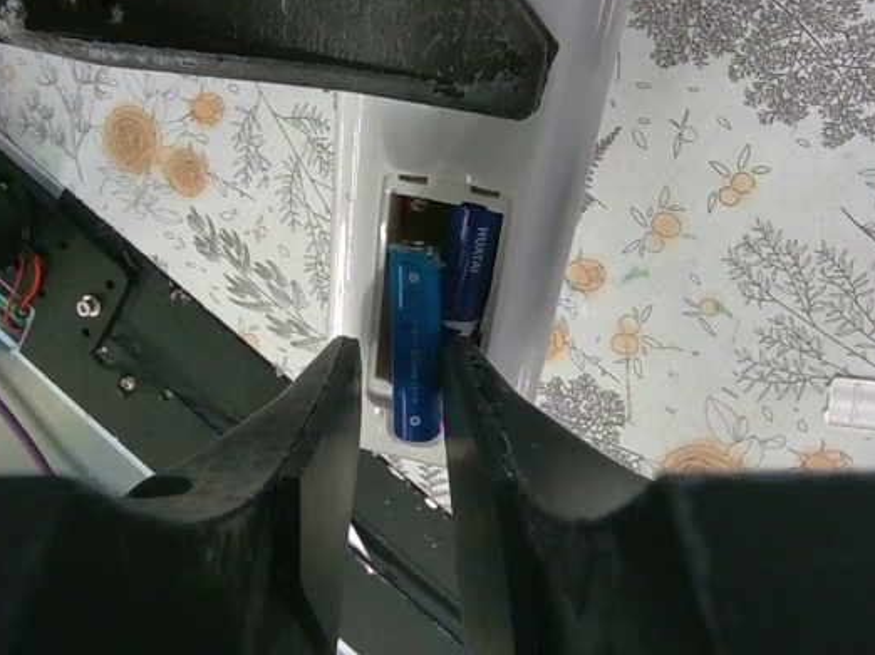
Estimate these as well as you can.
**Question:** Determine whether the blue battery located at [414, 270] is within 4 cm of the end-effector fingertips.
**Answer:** yep

